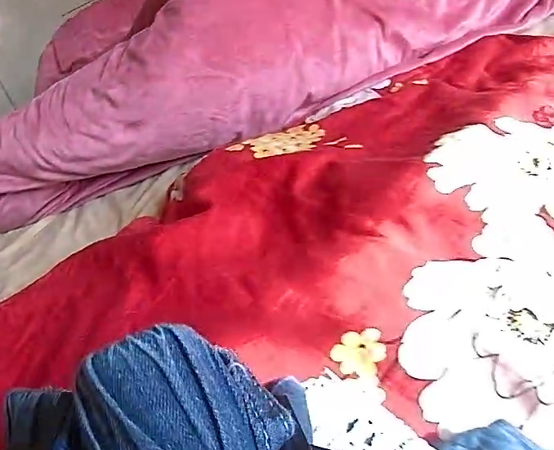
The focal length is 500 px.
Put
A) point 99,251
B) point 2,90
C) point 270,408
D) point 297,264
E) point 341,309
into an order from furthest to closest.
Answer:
1. point 2,90
2. point 99,251
3. point 297,264
4. point 341,309
5. point 270,408

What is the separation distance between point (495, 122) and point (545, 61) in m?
0.208

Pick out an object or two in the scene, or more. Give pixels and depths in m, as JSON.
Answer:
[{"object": "bed", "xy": [341, 254], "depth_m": 0.323}, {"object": "pink quilt", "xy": [259, 33], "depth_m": 0.501}]

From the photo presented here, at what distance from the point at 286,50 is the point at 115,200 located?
26.6 cm

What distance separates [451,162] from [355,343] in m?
0.156

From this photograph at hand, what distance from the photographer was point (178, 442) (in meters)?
0.094

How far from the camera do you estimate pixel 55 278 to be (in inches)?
16.27

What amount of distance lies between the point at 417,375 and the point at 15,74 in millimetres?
2247

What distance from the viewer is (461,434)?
7.59 inches

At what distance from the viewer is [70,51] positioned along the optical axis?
1.028 meters

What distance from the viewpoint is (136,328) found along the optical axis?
1.083 feet

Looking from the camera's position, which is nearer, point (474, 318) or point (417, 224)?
point (474, 318)

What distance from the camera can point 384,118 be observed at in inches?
19.20

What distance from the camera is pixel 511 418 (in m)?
0.199

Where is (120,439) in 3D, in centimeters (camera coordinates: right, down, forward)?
(-3.1, 4.4, 9.2)

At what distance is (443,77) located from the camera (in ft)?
1.828

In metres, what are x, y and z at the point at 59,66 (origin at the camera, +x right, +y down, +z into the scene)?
(-0.473, -0.372, 1.020)
